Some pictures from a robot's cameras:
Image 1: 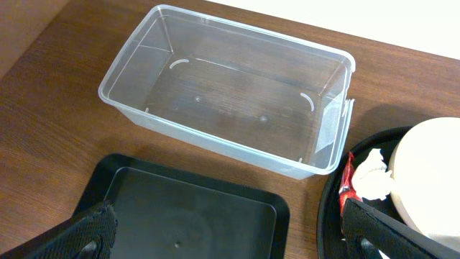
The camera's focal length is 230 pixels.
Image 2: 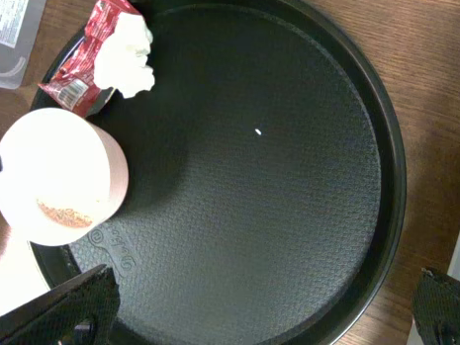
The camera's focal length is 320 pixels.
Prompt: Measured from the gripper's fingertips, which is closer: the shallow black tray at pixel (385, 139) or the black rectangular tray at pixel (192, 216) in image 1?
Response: the black rectangular tray

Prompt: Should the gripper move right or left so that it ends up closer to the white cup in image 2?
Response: left

